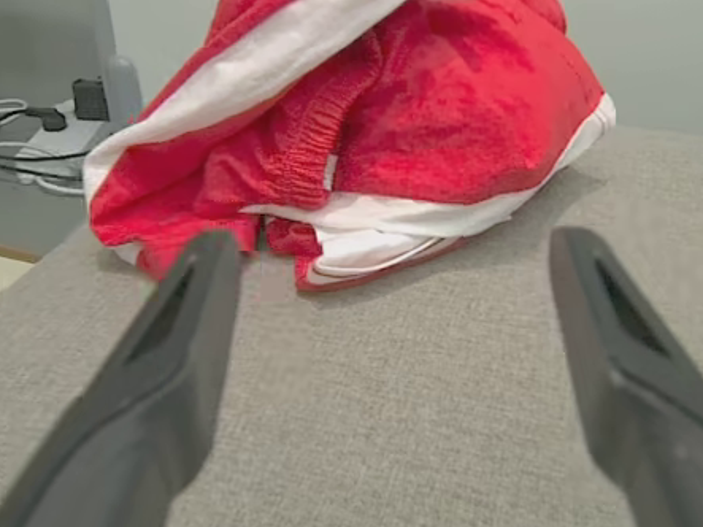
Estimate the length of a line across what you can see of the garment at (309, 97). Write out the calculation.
Physical size ~ 14.3 cm
Opposite edges: (210, 29), (494, 224)
Size in pixels = sqrt((494 - 210)**2 + (224 - 29)**2) = 345 px
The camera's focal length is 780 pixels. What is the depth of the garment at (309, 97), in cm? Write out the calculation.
Depth = focal length * physical size / size in pixels = 780 * 14.3 / 345 = 32.3 cm
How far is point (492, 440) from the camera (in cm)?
25.5
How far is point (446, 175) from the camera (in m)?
0.32
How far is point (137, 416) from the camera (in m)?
0.08
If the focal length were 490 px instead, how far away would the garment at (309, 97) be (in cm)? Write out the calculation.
Depth = focal length * physical size / size in pixels = 490 * 14.3 / 345 = 20.3 cm
